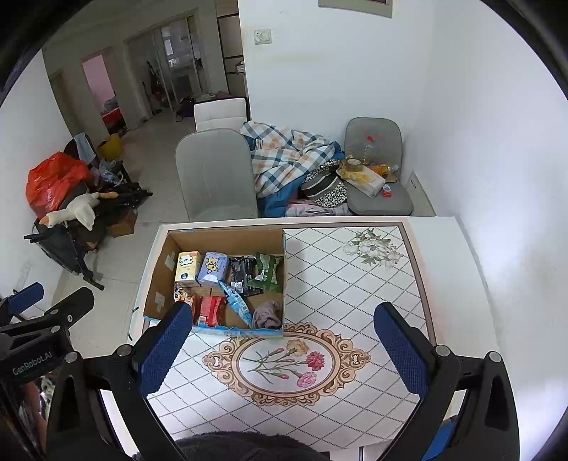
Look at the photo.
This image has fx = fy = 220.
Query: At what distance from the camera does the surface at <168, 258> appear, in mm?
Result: 548 mm.
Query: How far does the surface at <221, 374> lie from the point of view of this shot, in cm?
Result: 43.7 cm.
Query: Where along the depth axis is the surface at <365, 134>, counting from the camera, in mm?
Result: 1113 mm.
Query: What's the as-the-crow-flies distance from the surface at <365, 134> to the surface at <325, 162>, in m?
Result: 0.332 m.
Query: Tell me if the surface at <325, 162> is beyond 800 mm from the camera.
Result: Yes.
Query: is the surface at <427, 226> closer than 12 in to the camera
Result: No.
